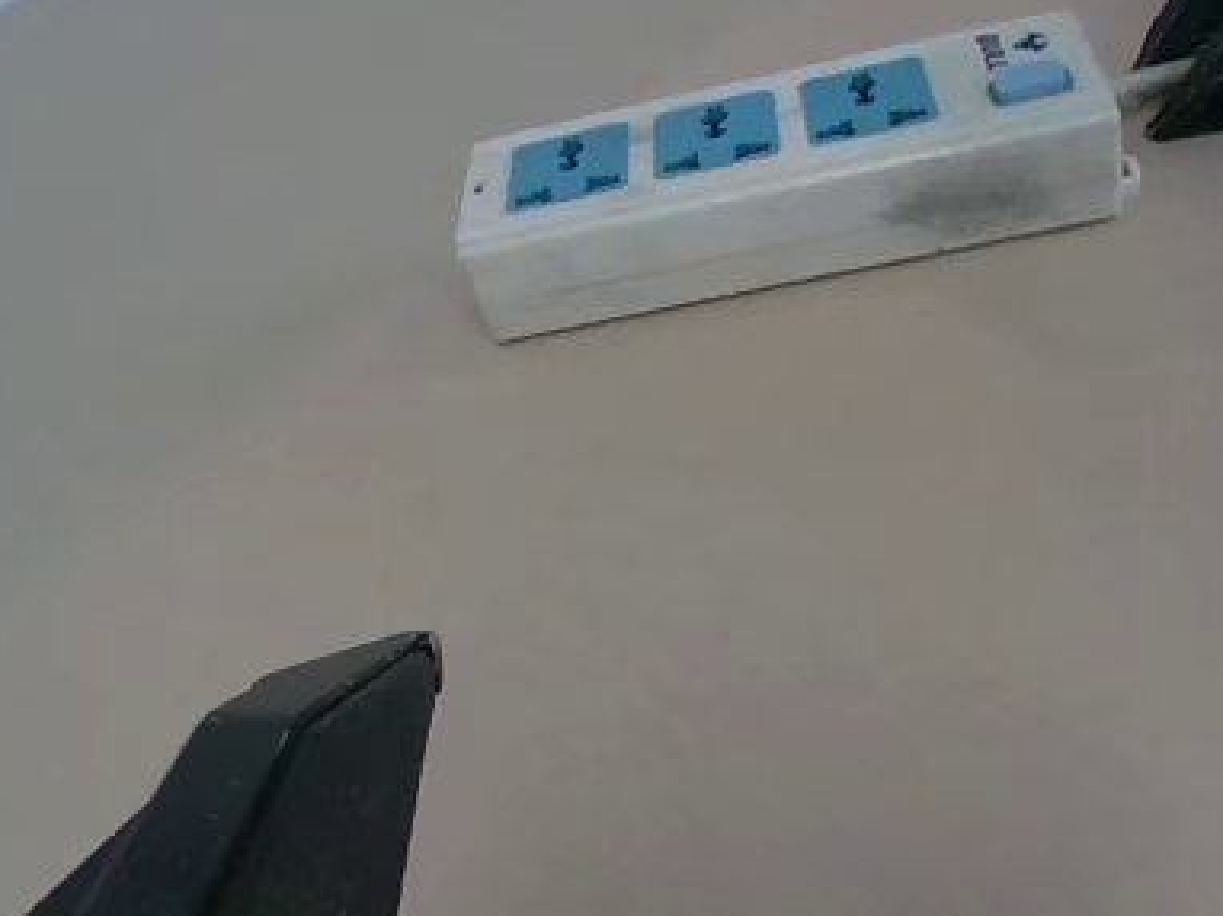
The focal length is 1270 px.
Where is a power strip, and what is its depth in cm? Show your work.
Position in the image: (962, 139)
Edges: (457, 244), (1119, 107)
Apparent size = sqrt((1119 - 457)^2 + (244 - 107)^2) = 676 px
Physical size: about 16.9 cm
Depth = focal length * physical size / apparent size = 1270 * 16.9 / 676 = 31.8 cm
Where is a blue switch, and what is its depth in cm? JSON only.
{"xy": [1032, 81], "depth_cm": 31.3}
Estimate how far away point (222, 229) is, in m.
0.421
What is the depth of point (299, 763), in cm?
7.3
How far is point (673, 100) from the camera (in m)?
0.349
